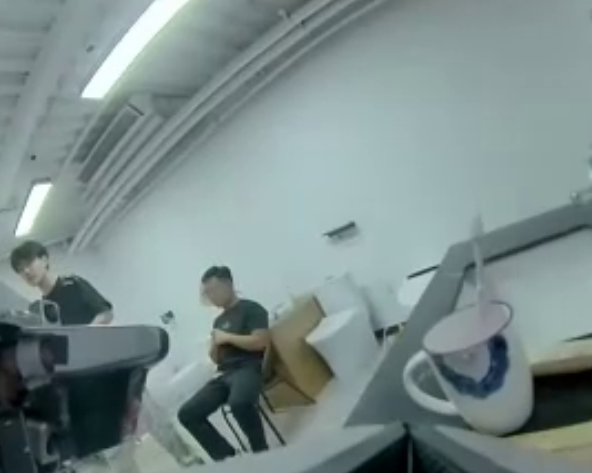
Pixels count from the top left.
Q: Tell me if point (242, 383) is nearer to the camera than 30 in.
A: No
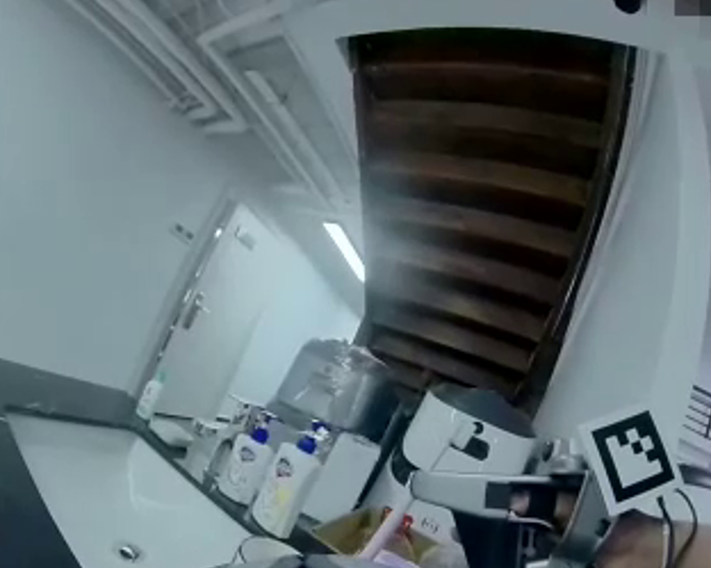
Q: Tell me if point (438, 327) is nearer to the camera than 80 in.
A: No
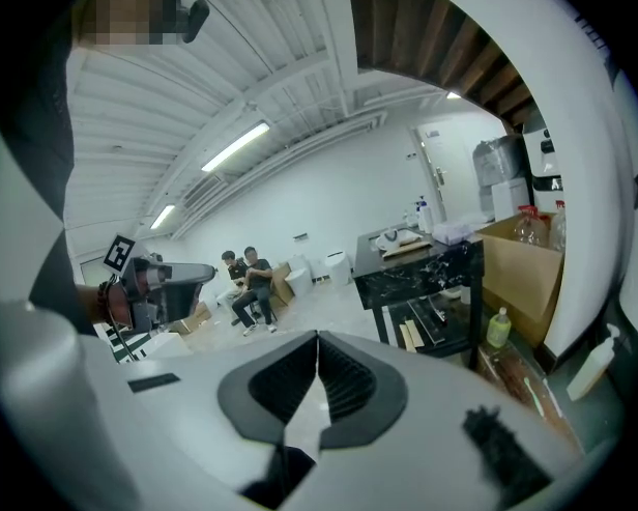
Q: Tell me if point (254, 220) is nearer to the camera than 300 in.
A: Yes
